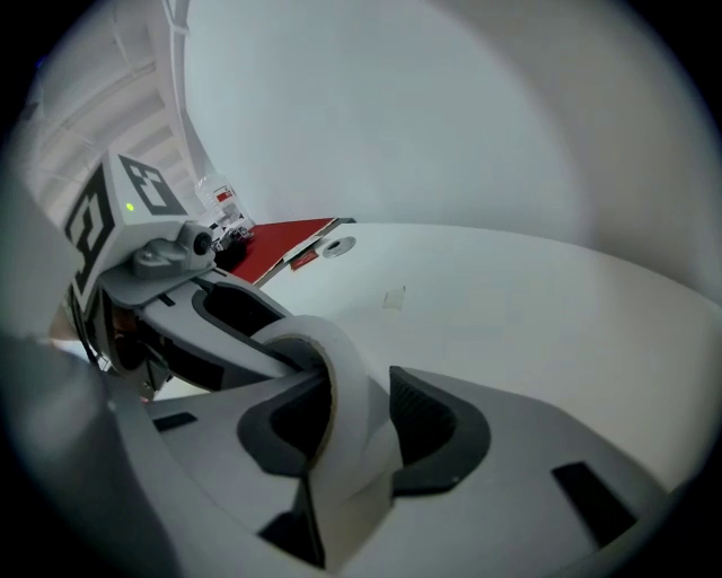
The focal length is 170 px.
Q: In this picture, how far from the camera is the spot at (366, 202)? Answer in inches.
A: 15.1
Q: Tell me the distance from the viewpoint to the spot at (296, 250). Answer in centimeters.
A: 40.4
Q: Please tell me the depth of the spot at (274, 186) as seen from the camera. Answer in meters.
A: 0.625
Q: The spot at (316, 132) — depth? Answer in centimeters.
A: 31.2
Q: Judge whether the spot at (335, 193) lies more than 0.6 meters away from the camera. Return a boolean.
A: False
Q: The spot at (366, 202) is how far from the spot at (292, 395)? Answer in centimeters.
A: 40.4
